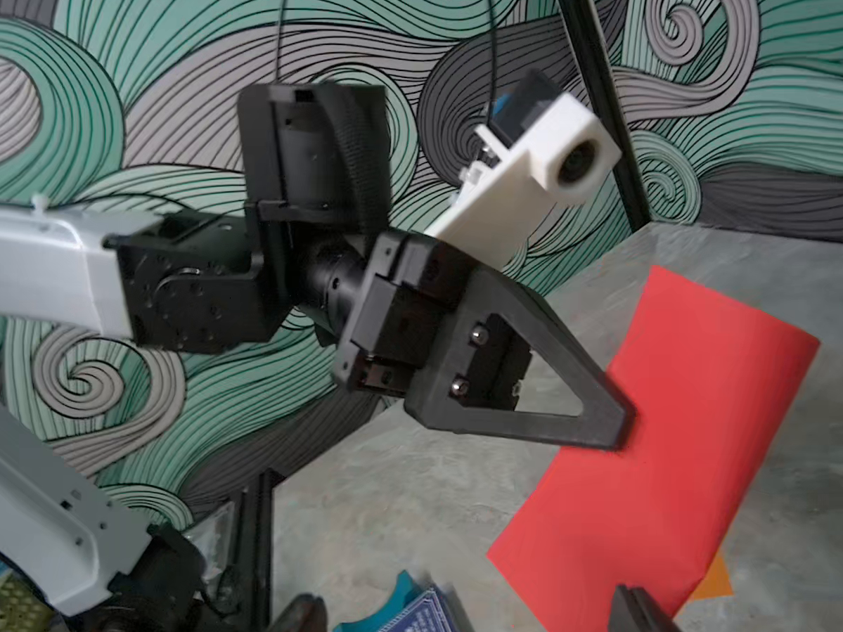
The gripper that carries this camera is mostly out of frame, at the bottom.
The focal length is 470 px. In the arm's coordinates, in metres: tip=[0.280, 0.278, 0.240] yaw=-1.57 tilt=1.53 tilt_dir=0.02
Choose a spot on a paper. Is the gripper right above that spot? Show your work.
Paper: pixel (668, 453)
Where the gripper would land: below the image
Error right in the image: about 0.053 m
Error up in the image: about 0.056 m
Image right, in the arm's axes = (cos(yaw), sin(yaw)) = (cos(-1.57), sin(-1.57)) = (0.001, -1.000)
Image up, in the arm's axes = (-sin(yaw), cos(yaw)) = (1.000, 0.001)
Move = error right * image right + error up * image up = 0.053 * (0.001, -1.000) + 0.056 * (1.000, 0.001) = (0.056, -0.053) m
Goal = tip + move = (0.280, 0.278) + (0.056, -0.053) = (0.336, 0.225) m
Distance to move = sqrt(0.056^2 + (-0.053)^2) = 0.077 m
Lined up (within 0.02 m)? 0.077 >= 0.02, so no
